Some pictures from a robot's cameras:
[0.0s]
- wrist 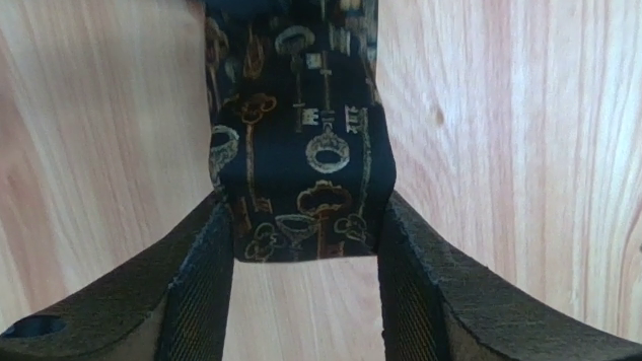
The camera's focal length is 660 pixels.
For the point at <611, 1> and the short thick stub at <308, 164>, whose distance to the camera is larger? the point at <611, 1>
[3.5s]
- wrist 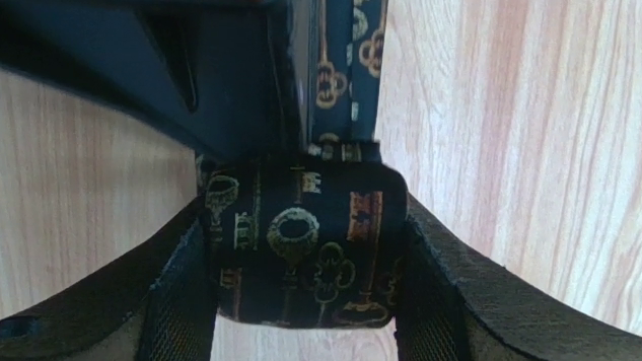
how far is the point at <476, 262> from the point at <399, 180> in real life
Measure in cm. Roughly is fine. about 3 cm
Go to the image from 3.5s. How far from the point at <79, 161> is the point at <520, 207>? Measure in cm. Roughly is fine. about 12 cm
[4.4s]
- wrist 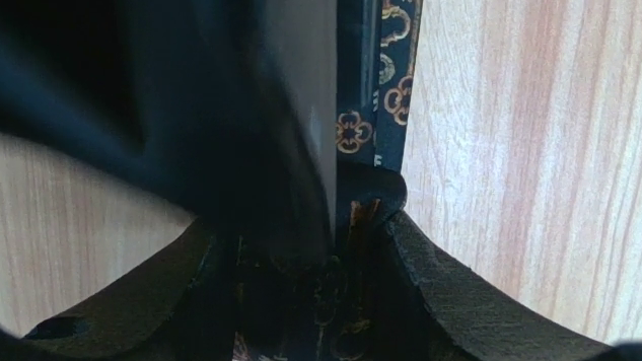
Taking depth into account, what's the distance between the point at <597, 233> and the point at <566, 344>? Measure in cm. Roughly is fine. about 11 cm
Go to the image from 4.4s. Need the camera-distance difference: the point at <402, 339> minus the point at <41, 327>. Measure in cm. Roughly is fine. about 3 cm
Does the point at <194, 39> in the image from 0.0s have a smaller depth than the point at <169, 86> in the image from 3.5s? no
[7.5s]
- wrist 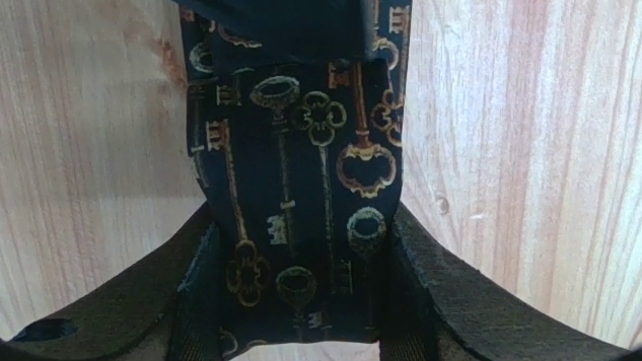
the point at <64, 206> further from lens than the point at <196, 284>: yes
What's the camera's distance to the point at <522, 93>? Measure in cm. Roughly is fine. about 15 cm
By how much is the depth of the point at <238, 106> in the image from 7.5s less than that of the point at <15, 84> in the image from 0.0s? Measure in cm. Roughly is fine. 6 cm
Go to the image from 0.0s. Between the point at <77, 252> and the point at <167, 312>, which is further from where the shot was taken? the point at <77, 252>
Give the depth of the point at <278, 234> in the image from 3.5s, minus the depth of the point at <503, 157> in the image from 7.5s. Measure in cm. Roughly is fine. -4 cm
